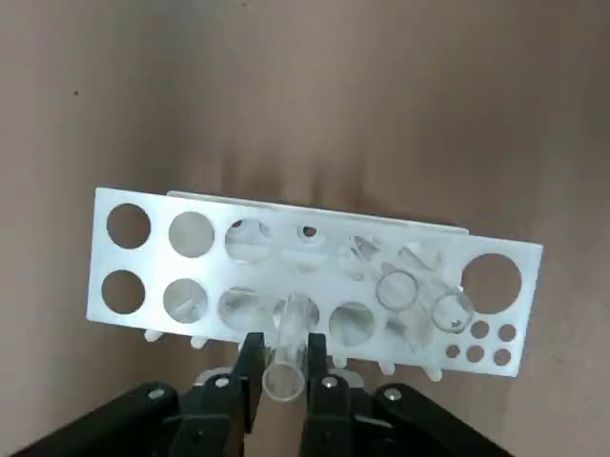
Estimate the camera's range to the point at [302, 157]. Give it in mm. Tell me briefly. The distance between the lens and the point at [302, 157] is 271 mm.
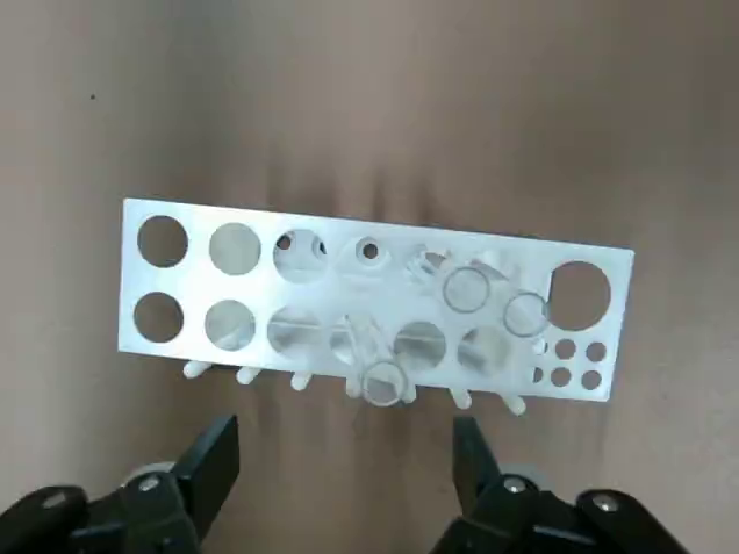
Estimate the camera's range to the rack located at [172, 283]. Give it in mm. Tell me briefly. The distance between the lens and the rack located at [172, 283] is 196 mm.
